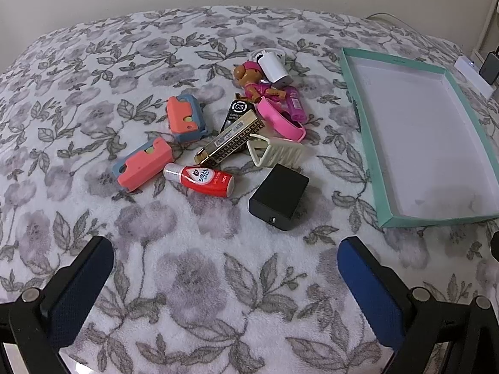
The camera is separated from the red-and-white tube by 26.4cm.
A gripper closing on the black box at (274,202) needs an opening of about 3.9cm.
Measured along its longest side, the black box at (274,202) is about 5.6cm.
In this image, the depth of the black box at (274,202) is roughly 23.4cm.
